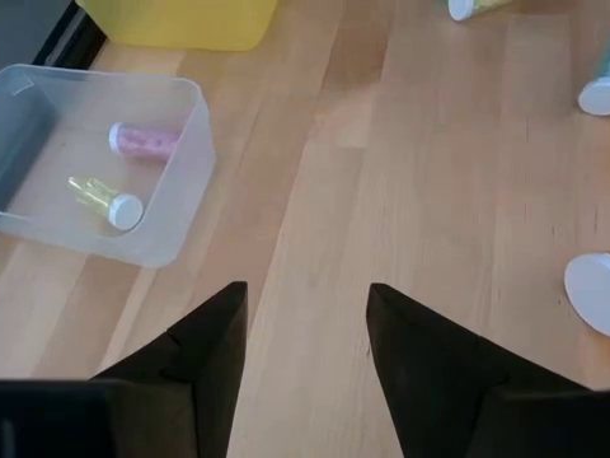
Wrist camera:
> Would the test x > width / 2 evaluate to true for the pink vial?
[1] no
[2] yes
[1]
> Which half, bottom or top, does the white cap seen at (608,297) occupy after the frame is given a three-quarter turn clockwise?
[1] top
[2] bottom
[1]
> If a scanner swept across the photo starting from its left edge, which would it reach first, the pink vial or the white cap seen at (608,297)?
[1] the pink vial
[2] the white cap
[1]
